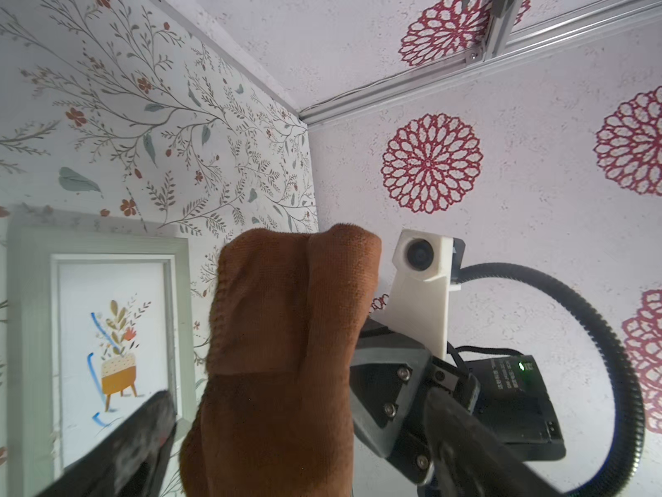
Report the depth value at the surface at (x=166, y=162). around 28.8 centimeters
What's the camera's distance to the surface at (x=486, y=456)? around 6.8 centimeters
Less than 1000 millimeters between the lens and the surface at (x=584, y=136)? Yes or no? yes
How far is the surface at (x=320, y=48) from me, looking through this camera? around 48.9 centimeters
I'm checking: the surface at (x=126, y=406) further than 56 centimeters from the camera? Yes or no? no
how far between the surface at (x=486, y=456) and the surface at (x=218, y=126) around 41.1 centimeters
